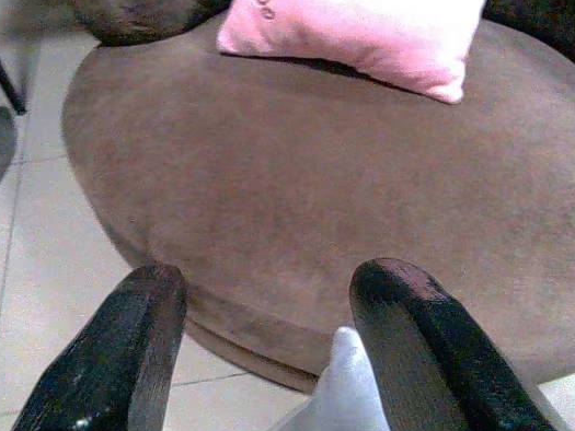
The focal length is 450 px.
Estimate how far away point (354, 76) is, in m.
0.512
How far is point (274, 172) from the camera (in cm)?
44.5
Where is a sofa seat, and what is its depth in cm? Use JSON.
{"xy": [263, 176], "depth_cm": 44.5}
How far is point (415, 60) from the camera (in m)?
0.466
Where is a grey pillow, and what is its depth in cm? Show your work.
Location: (122, 11)
Edges: (76, 12), (217, 12)
Apparent size = 217 − 76 = 141 px
Physical size ≈ 19.6 cm
Distance from the camera = focal length × physical size ÷ apparent size = 450 × 19.6 ÷ 141 = 62.6 cm
